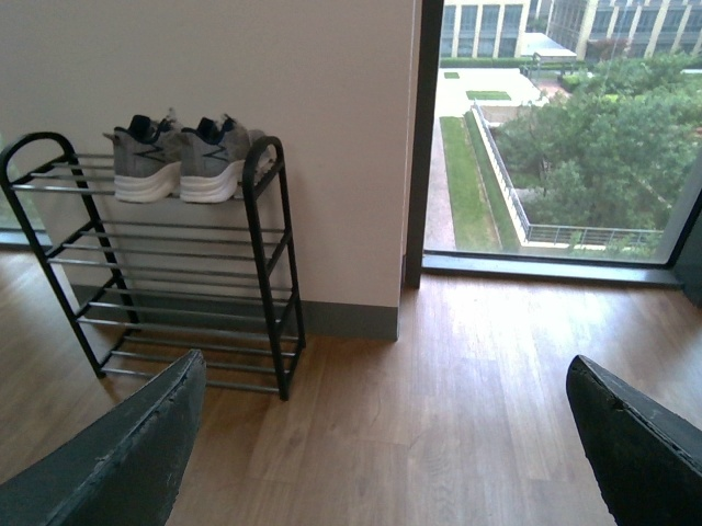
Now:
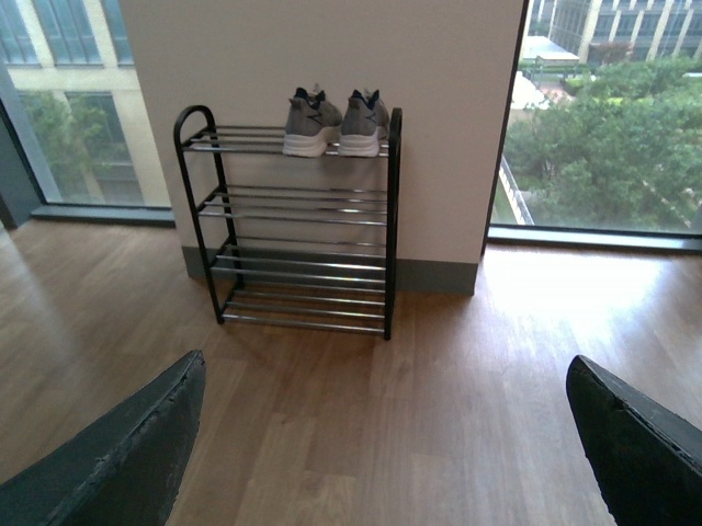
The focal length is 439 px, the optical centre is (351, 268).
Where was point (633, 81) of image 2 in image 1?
[630, 78]
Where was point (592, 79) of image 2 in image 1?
[589, 76]
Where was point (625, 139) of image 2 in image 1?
[620, 137]
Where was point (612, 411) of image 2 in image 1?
on the gripper
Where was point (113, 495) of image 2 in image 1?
on the gripper
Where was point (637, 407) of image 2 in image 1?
on the gripper
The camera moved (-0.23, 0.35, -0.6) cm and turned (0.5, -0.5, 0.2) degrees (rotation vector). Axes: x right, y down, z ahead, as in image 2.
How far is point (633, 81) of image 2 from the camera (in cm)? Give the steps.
Match in image 1: (630, 78)
Lens distortion: small
Corrected for the turn = (630, 78) rotated by (-0.5, 0.5, -0.2) degrees = (634, 81)
Shift in x = 634 − 633 = 1 px, too small to triangulate
Depth by eye ≈ 120.5 cm
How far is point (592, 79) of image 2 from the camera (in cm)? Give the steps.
Match in image 1: (589, 76)
Lens distortion: small
Corrected for the turn = (589, 76) rotated by (-0.5, 0.5, -0.2) degrees = (592, 79)
Shift in x = 592 − 592 = 0 px, too small to triangulate
Depth by eye ≈ 122.1 cm
